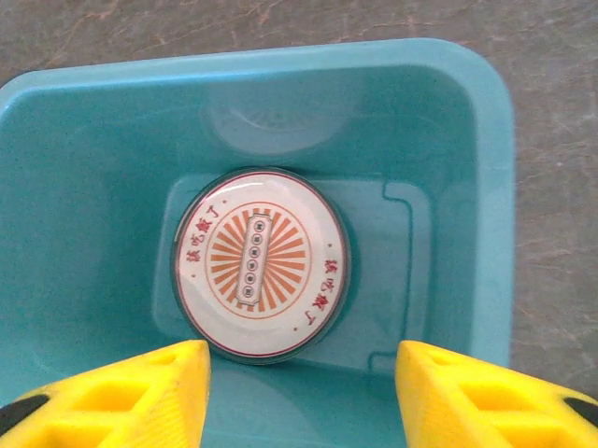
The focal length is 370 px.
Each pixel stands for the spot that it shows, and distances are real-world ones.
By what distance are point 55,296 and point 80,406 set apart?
287mm

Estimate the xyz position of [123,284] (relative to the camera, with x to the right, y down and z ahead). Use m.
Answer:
(-0.179, 0.063, 0.362)

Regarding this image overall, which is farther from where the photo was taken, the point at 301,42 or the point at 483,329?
the point at 301,42

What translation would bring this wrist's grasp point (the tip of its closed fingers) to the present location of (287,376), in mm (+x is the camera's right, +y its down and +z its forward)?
(-14, 99, 220)

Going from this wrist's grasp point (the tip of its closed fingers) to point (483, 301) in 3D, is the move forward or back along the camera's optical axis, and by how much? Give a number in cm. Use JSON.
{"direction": "forward", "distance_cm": 5.4}

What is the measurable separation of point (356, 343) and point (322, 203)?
13.1 centimetres

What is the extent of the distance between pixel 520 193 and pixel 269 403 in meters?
0.27

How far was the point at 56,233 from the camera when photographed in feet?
0.97

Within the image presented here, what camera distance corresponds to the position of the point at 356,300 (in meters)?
0.34

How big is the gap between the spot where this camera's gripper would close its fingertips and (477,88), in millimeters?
138

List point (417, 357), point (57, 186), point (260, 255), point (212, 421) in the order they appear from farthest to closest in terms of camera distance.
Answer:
1. point (260, 255)
2. point (57, 186)
3. point (212, 421)
4. point (417, 357)

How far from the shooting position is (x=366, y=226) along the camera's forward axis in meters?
0.34

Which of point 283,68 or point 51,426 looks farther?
point 283,68

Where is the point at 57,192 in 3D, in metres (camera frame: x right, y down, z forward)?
(-0.198, -0.023, 0.292)

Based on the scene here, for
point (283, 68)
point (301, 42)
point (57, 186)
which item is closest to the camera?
point (283, 68)

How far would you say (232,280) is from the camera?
355mm

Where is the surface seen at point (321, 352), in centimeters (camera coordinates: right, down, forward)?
(1.8, 12.2, 33.8)

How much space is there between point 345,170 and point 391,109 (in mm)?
128

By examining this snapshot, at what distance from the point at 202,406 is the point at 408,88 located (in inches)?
6.64

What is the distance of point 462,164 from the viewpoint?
0.630 ft

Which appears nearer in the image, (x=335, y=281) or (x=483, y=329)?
(x=483, y=329)

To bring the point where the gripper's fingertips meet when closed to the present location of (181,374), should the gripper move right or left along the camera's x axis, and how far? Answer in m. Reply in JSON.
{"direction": "left", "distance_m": 0.025}

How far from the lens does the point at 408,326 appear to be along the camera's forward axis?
321 mm

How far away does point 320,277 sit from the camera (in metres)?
0.33

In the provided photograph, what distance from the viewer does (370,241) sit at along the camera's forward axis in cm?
34.2

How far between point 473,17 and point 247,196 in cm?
27.8

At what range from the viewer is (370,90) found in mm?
194
